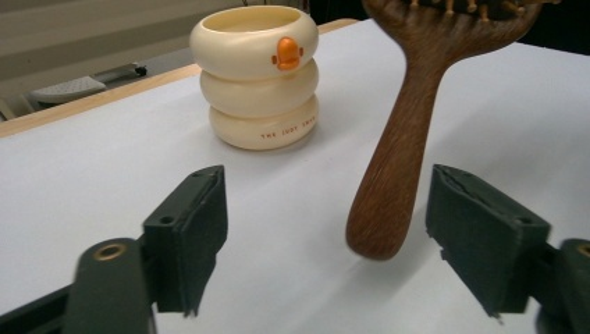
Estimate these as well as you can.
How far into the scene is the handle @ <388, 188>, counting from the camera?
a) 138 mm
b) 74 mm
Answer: a) 138 mm
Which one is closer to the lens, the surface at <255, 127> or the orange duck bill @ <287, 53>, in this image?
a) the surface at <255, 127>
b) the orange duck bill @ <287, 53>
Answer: b) the orange duck bill @ <287, 53>
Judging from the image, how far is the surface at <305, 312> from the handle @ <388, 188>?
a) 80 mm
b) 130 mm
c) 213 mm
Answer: a) 80 mm
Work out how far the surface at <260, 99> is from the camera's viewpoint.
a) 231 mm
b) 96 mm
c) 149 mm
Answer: a) 231 mm
